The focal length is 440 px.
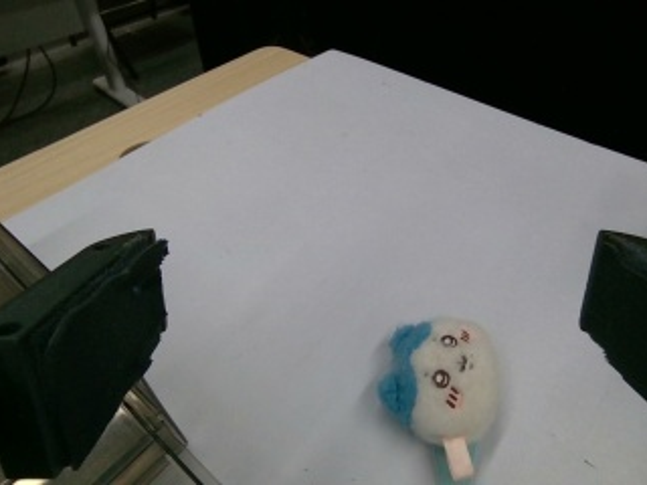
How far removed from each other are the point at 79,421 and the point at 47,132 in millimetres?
1746

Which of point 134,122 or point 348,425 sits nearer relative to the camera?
point 348,425

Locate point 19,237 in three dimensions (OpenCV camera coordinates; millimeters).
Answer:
(-204, -3, 303)

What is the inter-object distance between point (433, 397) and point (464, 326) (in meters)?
0.043

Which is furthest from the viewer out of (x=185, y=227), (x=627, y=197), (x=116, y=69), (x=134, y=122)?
(x=116, y=69)

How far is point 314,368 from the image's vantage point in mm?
240

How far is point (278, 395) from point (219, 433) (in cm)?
3.3

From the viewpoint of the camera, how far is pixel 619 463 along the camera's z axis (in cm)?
20.6

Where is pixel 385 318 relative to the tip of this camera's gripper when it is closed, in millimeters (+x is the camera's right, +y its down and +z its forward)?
(22, 43, 151)

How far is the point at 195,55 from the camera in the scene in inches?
74.24

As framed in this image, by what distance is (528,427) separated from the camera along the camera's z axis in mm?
218

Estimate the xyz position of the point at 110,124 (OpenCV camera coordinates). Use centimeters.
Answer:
(-20.6, -11.5, 43.3)

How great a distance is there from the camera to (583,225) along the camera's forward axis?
1.040ft

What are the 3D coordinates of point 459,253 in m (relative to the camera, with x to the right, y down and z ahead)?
(0.094, 0.008, 0.298)

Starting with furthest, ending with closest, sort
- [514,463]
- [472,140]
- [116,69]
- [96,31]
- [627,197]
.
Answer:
[116,69] → [96,31] → [472,140] → [627,197] → [514,463]

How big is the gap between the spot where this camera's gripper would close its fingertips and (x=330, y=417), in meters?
0.141

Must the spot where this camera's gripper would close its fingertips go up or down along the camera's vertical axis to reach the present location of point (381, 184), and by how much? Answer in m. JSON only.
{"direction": "up", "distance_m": 0.048}

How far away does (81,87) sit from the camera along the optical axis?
1711mm

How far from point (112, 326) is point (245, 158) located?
0.304 metres

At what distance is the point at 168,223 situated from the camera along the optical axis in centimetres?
31.4

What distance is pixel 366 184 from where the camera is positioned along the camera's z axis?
34.5 cm

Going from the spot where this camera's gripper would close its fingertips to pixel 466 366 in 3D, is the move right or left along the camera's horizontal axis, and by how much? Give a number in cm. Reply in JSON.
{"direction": "right", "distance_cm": 5.2}

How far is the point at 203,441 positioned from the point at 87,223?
0.181 m

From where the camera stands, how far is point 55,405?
0.205 feet

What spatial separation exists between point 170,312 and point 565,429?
0.225 m

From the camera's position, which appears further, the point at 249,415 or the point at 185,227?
the point at 185,227

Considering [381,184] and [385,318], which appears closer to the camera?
[385,318]
